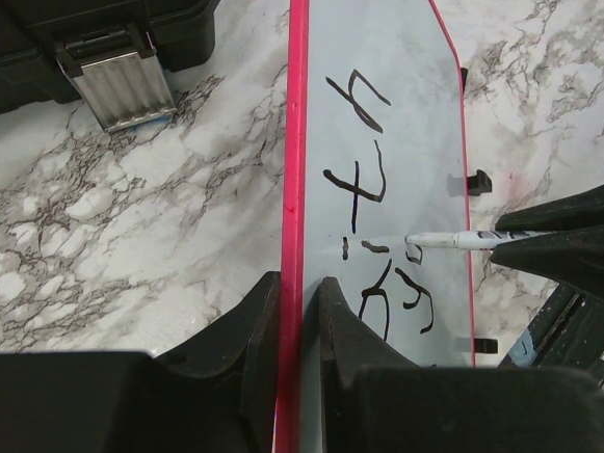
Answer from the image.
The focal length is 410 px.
I'd like the distance from the camera to the spot at pixel 327,155. Measure in inches. A rough figure will do. Return JSON.
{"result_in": 6}
Is the spot at pixel 302,153 farther from the camera than the spot at pixel 403,251, or is it the other way around? Return JSON.
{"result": "spot at pixel 403,251"}
What's the z-distance of the spot at pixel 284,227 from the camera? Measure in inches. A rough figure will do. Return JSON.
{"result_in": 5}
